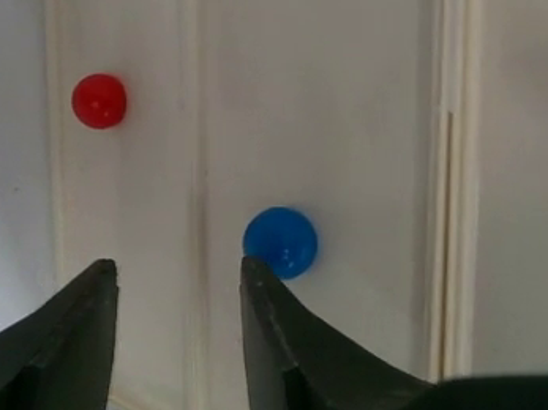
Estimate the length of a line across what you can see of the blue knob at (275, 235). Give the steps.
True span ≈ 1.9 cm
Opposite edges: (252, 219), (314, 261)
Span in pixels = √((314 - 252)² + (261 - 219)²) = 75 px
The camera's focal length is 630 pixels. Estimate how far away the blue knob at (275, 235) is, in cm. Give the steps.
Depth = focal length · true span / span in pixels = 630 · 1.9 / 75 = 16.0 cm
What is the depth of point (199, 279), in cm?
19.2
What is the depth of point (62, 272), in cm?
25.1
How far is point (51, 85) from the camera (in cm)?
24.0
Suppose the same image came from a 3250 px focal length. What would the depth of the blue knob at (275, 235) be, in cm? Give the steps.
Depth = focal length · true span / span in pixels = 3250 · 1.9 / 75 = 82.3 cm
